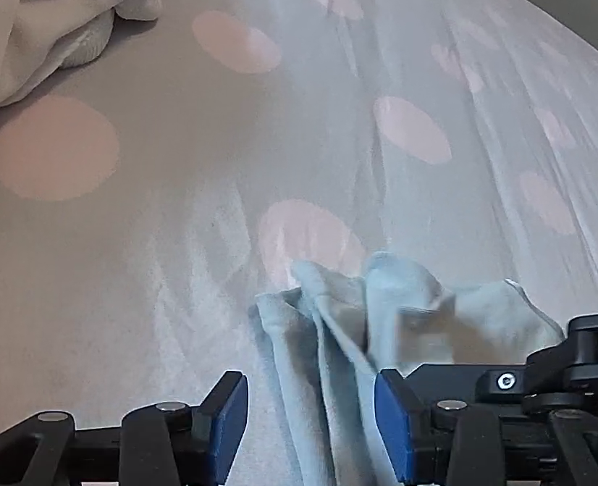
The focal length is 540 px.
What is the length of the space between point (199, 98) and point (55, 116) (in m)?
0.09

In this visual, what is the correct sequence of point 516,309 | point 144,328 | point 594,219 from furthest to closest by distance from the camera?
point 594,219
point 516,309
point 144,328

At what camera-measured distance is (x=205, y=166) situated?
289 millimetres

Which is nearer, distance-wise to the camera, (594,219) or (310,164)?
(310,164)

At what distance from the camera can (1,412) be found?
6.56 inches

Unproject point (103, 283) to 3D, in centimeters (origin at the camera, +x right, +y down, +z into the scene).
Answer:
(-8.3, 1.7, 21.9)

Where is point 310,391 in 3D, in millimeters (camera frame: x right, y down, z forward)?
(5, 64, 225)

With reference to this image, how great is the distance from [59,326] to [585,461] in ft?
0.62

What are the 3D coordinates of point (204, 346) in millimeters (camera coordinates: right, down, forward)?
(-40, 44, 222)

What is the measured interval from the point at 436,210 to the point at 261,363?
0.19 metres

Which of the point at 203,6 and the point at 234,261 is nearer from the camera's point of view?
the point at 234,261

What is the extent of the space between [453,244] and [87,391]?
0.25m

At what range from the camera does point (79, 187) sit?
243 mm

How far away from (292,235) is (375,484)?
136mm

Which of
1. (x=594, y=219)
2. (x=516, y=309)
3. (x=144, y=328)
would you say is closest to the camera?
(x=144, y=328)

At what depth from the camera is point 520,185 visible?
44.3 centimetres

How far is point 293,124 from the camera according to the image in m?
0.35

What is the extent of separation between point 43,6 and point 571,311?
39.9 cm

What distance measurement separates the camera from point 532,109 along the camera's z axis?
58.9 centimetres

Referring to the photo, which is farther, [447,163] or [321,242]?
[447,163]

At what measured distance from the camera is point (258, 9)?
1.395ft

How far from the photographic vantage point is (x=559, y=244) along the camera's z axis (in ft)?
1.36

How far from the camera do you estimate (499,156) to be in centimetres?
45.9
